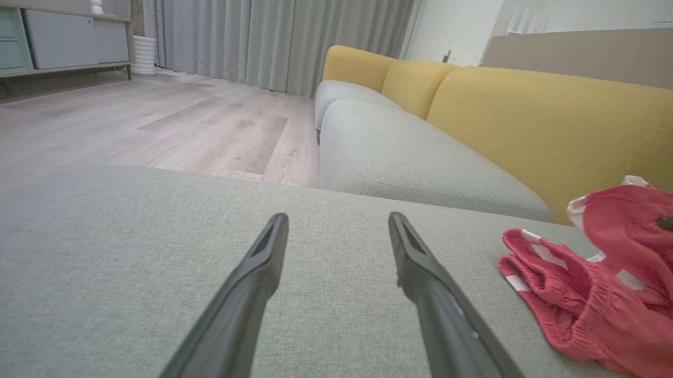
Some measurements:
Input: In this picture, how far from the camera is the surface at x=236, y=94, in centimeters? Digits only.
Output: 263.1
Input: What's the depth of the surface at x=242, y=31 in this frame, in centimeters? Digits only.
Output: 301.1
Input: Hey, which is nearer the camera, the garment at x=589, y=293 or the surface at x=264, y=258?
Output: surface at x=264, y=258
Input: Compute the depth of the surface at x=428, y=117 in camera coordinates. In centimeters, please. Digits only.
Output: 154.9
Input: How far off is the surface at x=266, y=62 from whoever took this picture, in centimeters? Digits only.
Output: 317.6
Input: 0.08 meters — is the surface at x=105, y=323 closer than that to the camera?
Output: No.
